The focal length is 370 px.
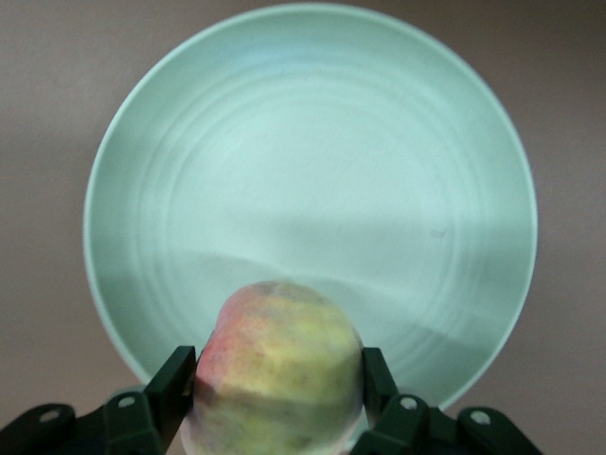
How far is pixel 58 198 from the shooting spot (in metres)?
0.206

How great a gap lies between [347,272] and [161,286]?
10.5 cm

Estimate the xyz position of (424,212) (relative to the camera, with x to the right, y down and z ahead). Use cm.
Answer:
(6.6, -0.9, 20.2)

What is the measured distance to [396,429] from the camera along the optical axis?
0.321 ft

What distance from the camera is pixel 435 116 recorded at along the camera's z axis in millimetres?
188

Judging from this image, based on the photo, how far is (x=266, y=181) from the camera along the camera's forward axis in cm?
20.1

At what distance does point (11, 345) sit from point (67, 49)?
0.574 ft

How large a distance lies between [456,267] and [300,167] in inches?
4.07

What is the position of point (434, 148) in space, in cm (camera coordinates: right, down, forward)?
(6.8, -4.3, 19.3)

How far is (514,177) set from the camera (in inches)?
7.20

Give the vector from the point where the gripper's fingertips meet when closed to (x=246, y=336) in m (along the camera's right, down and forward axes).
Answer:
(-0.010, -0.023, -0.037)

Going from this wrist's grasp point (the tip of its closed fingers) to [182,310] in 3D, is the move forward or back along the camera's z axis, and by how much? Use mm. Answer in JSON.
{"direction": "forward", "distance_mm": 44}

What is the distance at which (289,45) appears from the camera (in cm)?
17.7

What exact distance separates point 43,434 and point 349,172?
164mm

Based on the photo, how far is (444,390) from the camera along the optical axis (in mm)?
202

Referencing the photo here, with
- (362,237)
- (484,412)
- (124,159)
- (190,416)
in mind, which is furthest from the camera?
(362,237)

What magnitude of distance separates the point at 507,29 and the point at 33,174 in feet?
0.886

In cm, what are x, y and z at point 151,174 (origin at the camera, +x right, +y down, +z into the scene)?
(-8.1, -2.9, 19.3)

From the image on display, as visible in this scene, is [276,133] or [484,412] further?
[276,133]

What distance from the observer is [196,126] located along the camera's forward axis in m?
0.191

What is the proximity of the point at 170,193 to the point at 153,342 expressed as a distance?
83mm

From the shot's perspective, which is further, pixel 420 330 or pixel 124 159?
pixel 420 330

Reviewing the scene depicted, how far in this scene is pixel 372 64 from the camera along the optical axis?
18.2cm

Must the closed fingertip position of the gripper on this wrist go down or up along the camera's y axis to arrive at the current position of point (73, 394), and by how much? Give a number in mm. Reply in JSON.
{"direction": "down", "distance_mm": 42}

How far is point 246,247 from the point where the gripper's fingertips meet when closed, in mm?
69

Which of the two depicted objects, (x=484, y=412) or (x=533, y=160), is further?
(x=533, y=160)

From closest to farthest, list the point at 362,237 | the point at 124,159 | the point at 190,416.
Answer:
the point at 190,416
the point at 124,159
the point at 362,237
